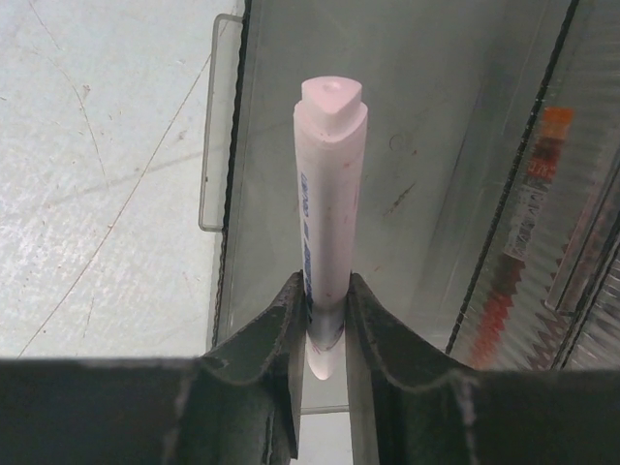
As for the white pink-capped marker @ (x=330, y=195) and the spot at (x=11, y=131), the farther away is the spot at (x=11, y=131).
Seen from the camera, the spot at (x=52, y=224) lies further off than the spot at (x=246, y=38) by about 2.1in.
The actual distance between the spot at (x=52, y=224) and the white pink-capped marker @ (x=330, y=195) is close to 6.1in.
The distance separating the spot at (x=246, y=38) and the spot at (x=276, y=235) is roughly 4.0in.
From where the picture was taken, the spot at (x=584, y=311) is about 4.8in away.
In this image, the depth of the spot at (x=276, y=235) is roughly 8.3in.
